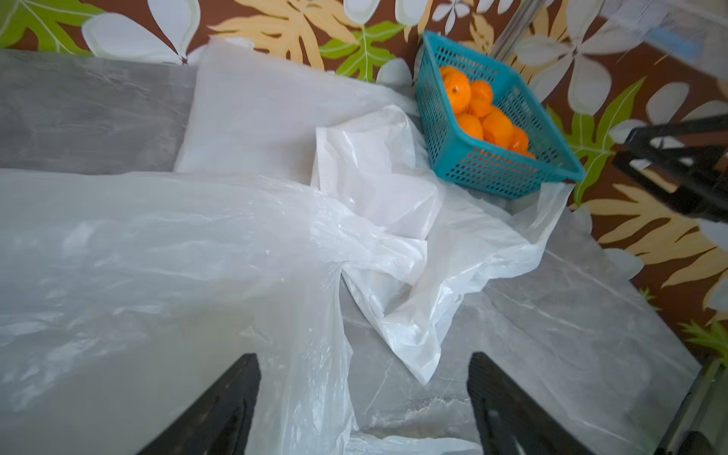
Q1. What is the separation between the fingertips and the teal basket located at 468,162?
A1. About 37.8 centimetres

